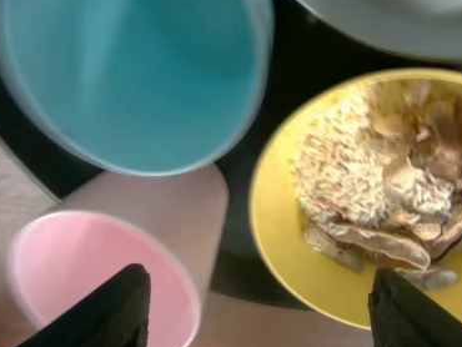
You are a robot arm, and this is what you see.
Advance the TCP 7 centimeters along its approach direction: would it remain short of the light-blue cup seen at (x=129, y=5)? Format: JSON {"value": true}
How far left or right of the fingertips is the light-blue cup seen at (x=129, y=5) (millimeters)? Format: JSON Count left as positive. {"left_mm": 52}
